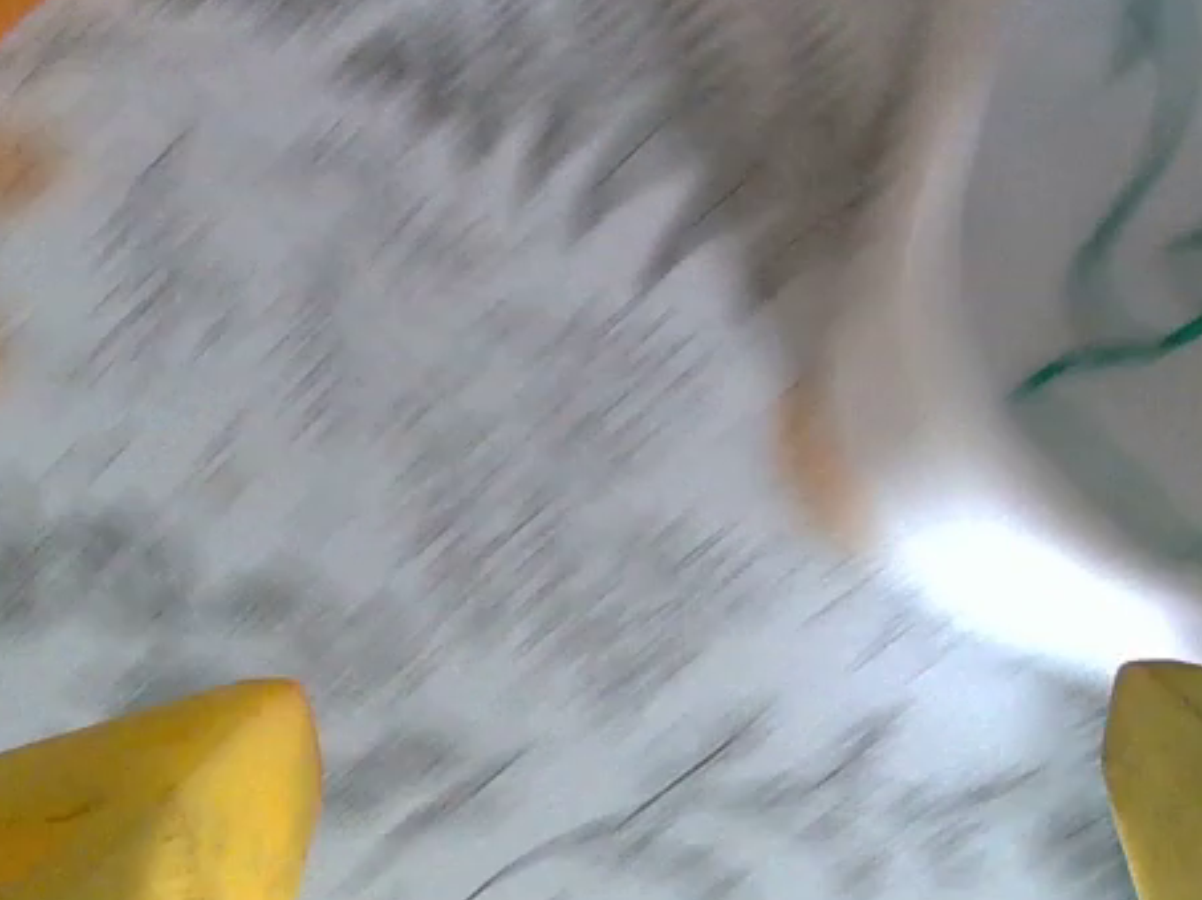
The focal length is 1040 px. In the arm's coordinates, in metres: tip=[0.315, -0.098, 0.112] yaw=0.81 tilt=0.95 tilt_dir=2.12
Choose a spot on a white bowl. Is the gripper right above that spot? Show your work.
White bowl: at (1001, 505)
Where the gripper would land: (526, 784)
Offset right in the picture ~ 0.085 m
Offset up in the picture ~ 0.049 m
Picture right, in the arm's axes = (cos(yaw), sin(yaw)) = (cos(0.81), sin(0.81)) = (0.689, 0.724)
Picture up, in the arm's axes = (-sin(yaw), cos(yaw)) = (-0.724, 0.689)
Move = offset right * picture right + offset up * picture up = 0.085 * (0.689, 0.724) + 0.049 * (-0.724, 0.689) = (0.023, 0.095) m
Target = tip + move = (0.315, -0.098) + (0.023, 0.095) = (0.338, -0.003) m
Distance to move = sqrt(0.023**2 + 0.095**2) = 0.098 m
Lined up (within 0.02 m)? 0.098 >= 0.02, so no
